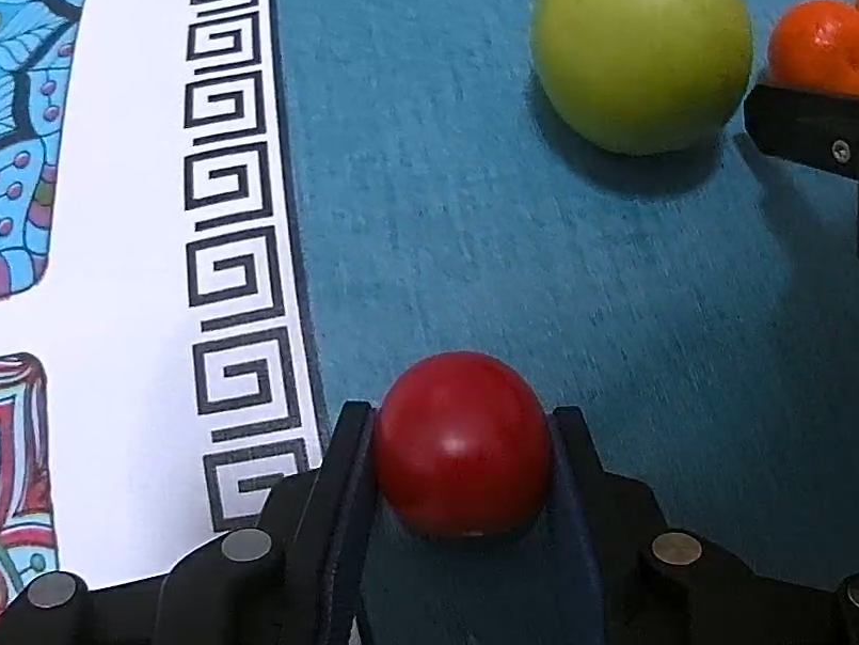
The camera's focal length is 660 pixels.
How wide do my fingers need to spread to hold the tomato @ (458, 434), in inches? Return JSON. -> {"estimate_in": 1.1}
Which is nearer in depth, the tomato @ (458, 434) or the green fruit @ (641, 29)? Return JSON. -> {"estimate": "tomato"}
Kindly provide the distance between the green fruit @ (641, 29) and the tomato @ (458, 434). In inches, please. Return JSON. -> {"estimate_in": 3.4}
